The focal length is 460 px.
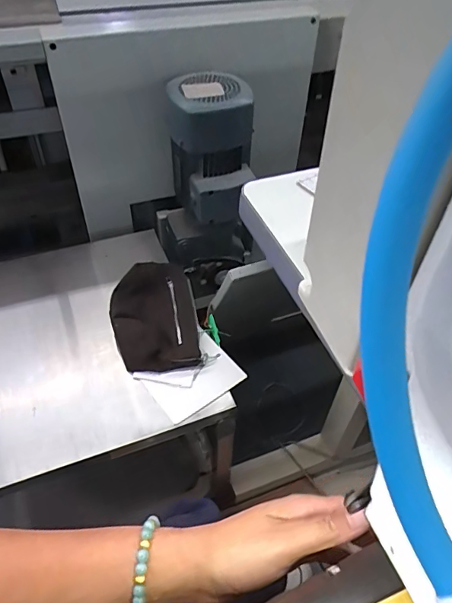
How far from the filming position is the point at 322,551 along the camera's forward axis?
27.6 centimetres

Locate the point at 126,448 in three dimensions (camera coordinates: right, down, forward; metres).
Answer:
(-0.142, 0.210, 0.655)

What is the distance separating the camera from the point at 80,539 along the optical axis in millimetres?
300

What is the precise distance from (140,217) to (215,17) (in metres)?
0.523

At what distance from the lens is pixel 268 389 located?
4.172 ft

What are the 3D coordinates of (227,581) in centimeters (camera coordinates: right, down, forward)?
(0.1, 16.6, 27.1)

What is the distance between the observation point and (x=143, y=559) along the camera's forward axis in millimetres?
285

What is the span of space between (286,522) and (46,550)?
155 mm

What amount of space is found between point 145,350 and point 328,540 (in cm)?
49.5

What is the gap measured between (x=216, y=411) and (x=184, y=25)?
0.848 metres

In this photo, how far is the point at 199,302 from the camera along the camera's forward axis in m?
1.083

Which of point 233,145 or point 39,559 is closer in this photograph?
point 39,559

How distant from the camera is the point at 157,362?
723 mm

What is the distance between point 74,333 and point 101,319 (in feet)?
0.170

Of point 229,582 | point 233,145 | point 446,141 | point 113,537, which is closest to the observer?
point 446,141

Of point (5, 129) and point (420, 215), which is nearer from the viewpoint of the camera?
point (420, 215)

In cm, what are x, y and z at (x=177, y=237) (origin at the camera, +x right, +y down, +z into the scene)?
(-10.1, -13.3, 95.5)

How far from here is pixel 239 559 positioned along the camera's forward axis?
274 mm

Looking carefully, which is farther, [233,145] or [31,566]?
[233,145]

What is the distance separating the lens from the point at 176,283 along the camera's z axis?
0.865 m

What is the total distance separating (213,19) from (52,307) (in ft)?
2.606

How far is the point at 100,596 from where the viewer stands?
11.14 inches

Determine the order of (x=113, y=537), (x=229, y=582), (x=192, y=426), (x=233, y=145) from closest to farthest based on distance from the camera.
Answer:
(x=229, y=582)
(x=113, y=537)
(x=192, y=426)
(x=233, y=145)
